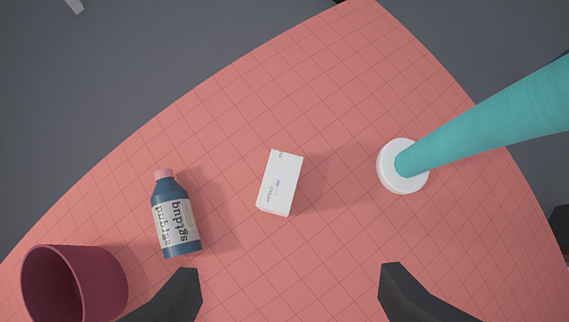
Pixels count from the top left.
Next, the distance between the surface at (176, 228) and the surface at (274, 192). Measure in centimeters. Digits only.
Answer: 14.5
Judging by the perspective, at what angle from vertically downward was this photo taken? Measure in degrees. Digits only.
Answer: 14
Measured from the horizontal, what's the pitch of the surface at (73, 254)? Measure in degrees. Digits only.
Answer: 88
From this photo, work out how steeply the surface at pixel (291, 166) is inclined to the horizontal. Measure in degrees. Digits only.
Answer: 0
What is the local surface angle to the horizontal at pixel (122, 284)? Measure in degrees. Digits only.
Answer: 87
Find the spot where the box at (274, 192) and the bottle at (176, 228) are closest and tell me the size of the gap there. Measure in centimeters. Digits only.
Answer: 9.5
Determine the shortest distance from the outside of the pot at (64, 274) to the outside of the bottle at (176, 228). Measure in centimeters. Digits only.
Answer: 9.6
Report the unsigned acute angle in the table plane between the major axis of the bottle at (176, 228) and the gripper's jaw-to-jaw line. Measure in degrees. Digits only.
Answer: 74
